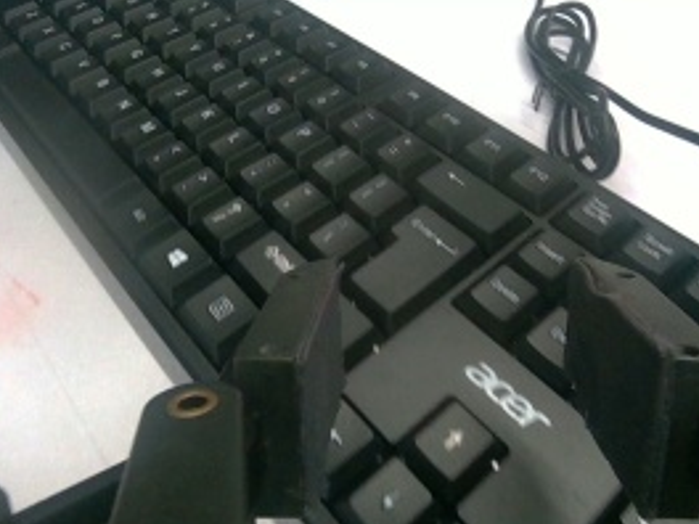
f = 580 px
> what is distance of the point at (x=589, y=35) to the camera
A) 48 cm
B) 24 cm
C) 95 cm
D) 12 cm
B)
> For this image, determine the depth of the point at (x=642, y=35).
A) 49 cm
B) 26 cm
B)
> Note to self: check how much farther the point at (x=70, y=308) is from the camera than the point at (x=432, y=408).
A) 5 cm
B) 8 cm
A)
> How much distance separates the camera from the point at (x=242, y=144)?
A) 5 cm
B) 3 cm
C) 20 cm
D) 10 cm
C)
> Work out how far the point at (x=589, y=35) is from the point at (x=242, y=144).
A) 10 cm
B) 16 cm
B)
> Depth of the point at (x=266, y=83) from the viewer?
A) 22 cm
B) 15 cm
A)
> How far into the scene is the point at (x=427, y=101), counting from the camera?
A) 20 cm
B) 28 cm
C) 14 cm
A)
